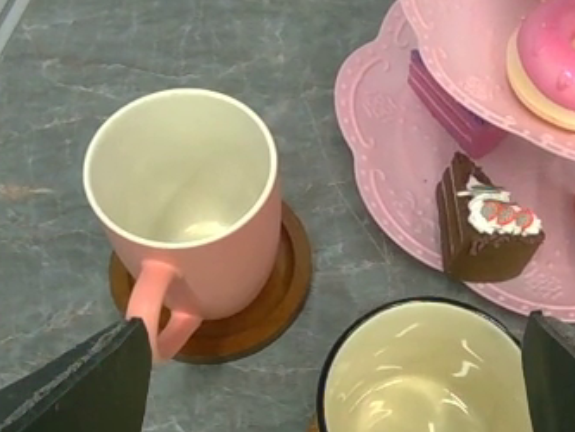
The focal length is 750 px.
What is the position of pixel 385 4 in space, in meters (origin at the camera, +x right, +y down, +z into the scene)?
(0.070, -0.148, 0.524)

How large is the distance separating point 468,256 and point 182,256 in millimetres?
150

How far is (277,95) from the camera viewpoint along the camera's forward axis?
0.484 metres

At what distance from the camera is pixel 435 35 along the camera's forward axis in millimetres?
357

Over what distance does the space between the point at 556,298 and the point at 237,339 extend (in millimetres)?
171

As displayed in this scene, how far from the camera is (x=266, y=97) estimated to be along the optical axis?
48.4cm

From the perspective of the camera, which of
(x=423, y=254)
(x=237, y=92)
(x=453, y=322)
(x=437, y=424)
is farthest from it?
(x=237, y=92)

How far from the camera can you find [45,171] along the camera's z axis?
1.513ft

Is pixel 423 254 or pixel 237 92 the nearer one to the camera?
pixel 423 254

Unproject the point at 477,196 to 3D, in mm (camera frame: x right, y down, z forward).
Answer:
(99, -10, 383)

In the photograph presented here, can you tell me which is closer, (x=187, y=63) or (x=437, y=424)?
(x=437, y=424)

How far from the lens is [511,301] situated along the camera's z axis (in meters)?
0.384

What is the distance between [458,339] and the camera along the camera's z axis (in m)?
0.315

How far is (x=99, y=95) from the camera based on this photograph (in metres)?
0.491

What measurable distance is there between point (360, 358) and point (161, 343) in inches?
3.39

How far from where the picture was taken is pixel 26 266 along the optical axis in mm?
428

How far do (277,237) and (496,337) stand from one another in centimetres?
11.5

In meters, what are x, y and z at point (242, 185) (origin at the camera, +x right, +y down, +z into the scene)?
(-0.022, -0.015, 0.380)

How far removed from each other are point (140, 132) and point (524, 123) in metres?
0.173

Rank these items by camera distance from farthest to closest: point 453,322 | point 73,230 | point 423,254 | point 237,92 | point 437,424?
1. point 237,92
2. point 73,230
3. point 423,254
4. point 437,424
5. point 453,322

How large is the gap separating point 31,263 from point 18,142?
0.088 meters

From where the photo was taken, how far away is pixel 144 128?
349 millimetres

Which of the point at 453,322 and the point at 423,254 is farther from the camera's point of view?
the point at 423,254
